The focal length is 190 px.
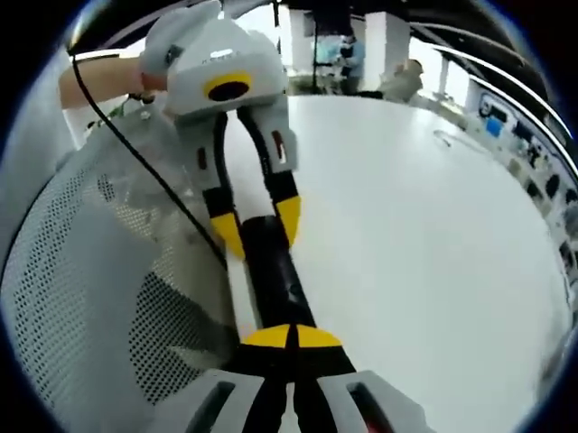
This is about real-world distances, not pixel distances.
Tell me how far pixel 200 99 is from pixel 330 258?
162mm

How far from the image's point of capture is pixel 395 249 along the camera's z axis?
0.579 ft

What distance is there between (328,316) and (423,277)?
0.107 meters

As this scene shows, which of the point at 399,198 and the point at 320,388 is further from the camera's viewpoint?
the point at 399,198

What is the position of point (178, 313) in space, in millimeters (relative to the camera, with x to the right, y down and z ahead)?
(-108, 80, 149)

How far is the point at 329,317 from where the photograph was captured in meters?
0.139

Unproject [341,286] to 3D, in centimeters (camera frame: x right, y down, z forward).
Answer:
(4.4, 4.8, 15.6)

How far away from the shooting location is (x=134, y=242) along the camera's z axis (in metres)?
0.140

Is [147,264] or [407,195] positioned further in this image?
[407,195]

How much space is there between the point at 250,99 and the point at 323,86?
230.3 centimetres

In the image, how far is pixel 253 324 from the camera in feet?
0.445

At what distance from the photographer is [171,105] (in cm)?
7.7

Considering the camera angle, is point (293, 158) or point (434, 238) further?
point (434, 238)

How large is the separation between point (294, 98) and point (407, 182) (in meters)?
0.560

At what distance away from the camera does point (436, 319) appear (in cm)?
12.6

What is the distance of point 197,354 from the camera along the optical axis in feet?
0.444

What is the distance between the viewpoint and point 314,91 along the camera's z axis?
5.163ft

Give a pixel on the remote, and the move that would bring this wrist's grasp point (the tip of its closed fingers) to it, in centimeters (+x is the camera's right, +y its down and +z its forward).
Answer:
[276,267], offset (-2.2, -2.6, 2.3)
